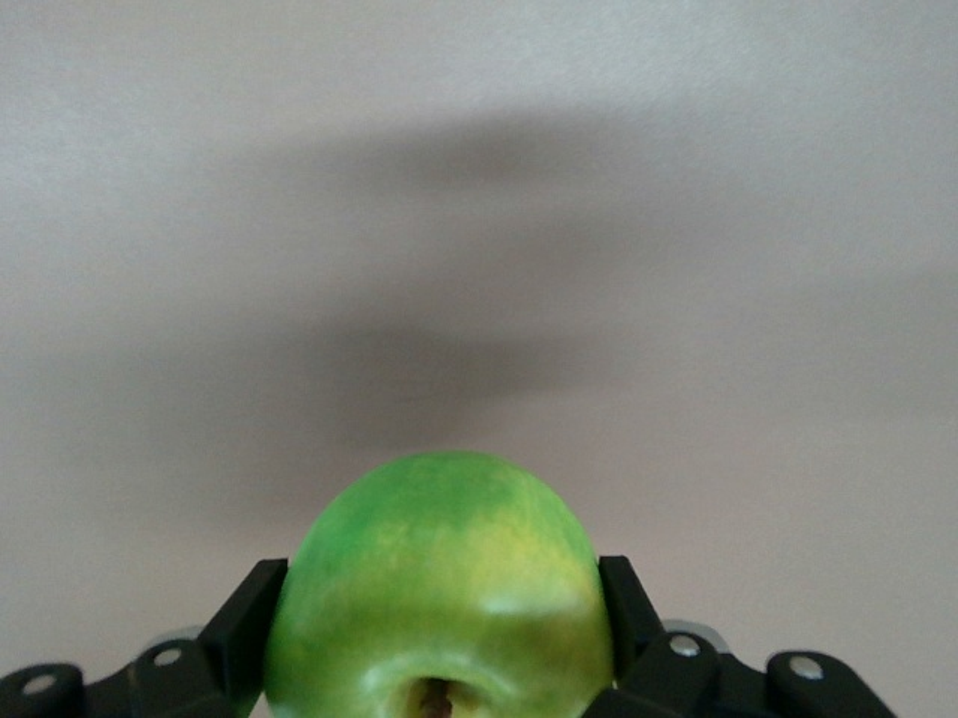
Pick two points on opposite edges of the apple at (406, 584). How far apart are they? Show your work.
Physical size ≈ 7.0 cm
Edges: (285, 584), (599, 584)
Size in the image = 599 − 285 = 314 px
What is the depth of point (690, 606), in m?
0.382
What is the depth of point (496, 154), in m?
0.283
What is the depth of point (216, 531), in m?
0.401
